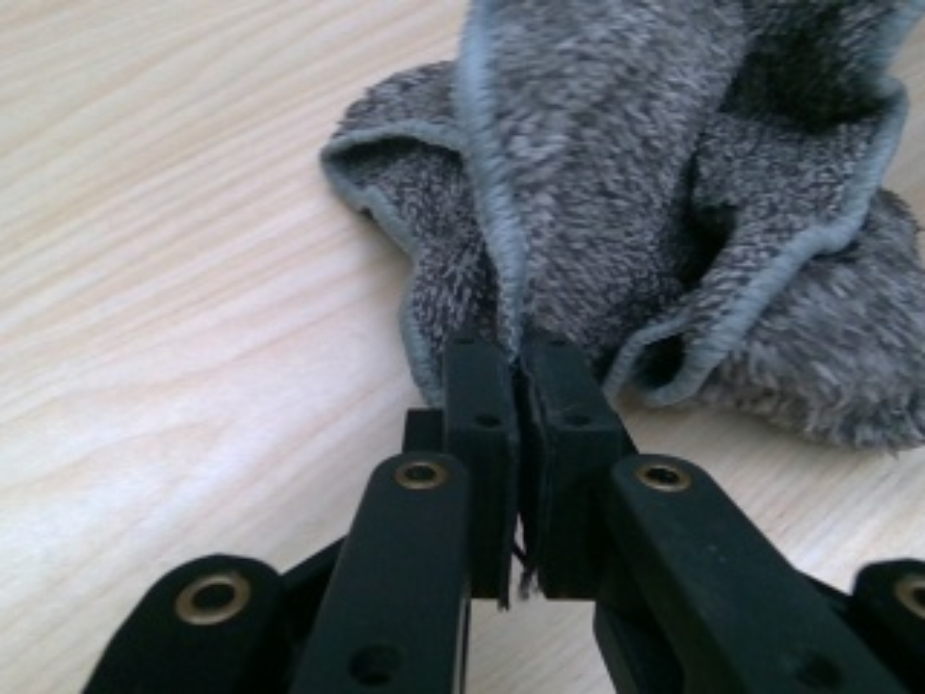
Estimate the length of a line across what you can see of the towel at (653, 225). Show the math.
True span ≈ 12.4 cm
Endpoints: (383, 225), (917, 225)
Apparent span = 917 - 383 = 534 px
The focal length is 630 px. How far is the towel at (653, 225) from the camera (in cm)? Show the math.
Depth = focal length · true span / apparent span = 630 · 12.4 / 534 = 14.6 cm
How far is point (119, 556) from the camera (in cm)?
13.0
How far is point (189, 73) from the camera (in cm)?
20.4
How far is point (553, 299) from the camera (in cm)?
11.6
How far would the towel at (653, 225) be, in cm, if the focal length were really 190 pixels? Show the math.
Depth = focal length · true span / apparent span = 190 · 12.4 / 534 = 4.4 cm
